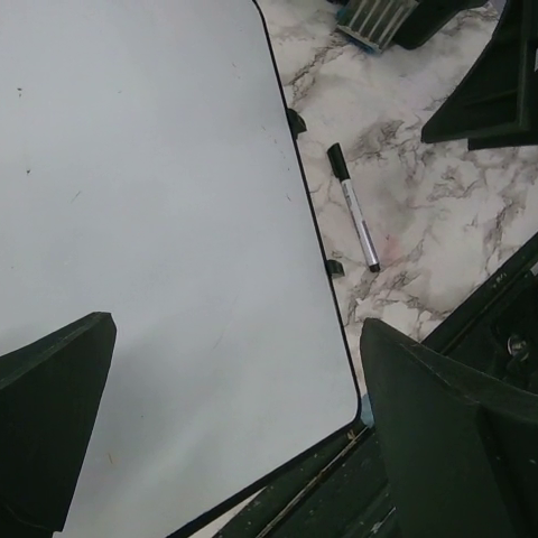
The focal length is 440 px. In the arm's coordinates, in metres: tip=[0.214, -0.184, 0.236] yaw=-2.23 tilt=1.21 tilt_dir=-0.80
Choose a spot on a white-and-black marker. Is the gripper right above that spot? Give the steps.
White-and-black marker: at (335, 157)
Where the gripper would land: (178, 360)
Error right in the picture: about 0.176 m
Error up in the picture: about 0.229 m
Picture right, in the arm's axes = (cos(yaw), sin(yaw)) = (cos(-2.23), sin(-2.23)) = (-0.612, -0.790)
Picture up, in the arm's axes = (-sin(yaw), cos(yaw)) = (0.790, -0.612)
Move = error right * picture right + error up * picture up = 0.176 * (-0.612, -0.790) + 0.229 * (0.790, -0.612) = (0.073, -0.279) m
Goal = tip + move = (0.214, -0.184) + (0.073, -0.279) = (0.287, -0.463) m
Distance to move = sqrt(0.073^2 + (-0.279)^2) = 0.288 m
Lined up (within 0.02 m)? 0.288 >= 0.02, so no
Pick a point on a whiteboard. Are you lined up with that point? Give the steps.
Whiteboard: at (129, 182)
Where the gripper would land: (178, 360)
Error right in the picture: about -0.034 m
Error up in the picture: about 0.095 m
Picture right, in the arm's axes = (cos(yaw), sin(yaw)) = (cos(-2.23), sin(-2.23)) = (-0.612, -0.790)
Picture up, in the arm's axes = (-sin(yaw), cos(yaw)) = (0.790, -0.612)
Move = error right * picture right + error up * picture up = -0.034 * (-0.612, -0.790) + 0.095 * (0.790, -0.612) = (0.096, -0.031) m
Goal = tip + move = (0.214, -0.184) + (0.096, -0.031) = (0.310, -0.215) m
Distance to move = sqrt(0.096^2 + (-0.031)^2) = 0.101 m
Lined up (within 0.02 m)? 0.101 >= 0.02, so no
